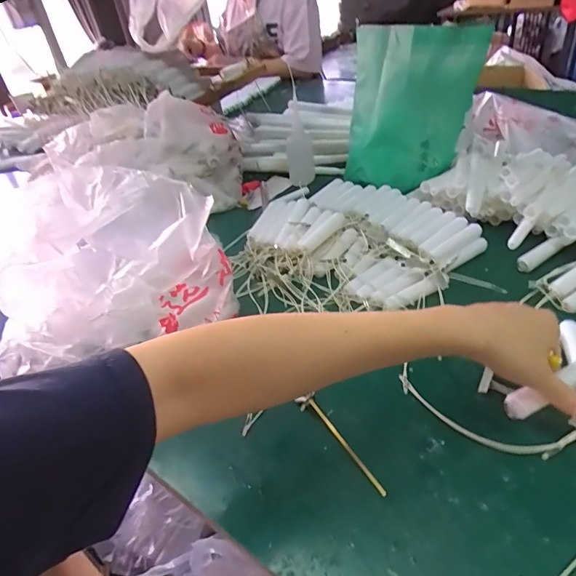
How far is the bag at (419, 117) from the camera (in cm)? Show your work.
Opposite edges: (405, 24), (405, 192)
Physical span ≈ 26.9 cm
Span in the image = 192 − 24 = 168 px
Focal length ≈ 430 px
Distance from the camera = focal length × physical span / span in the image = 430 × 26.9 / 168 = 68.9 cm
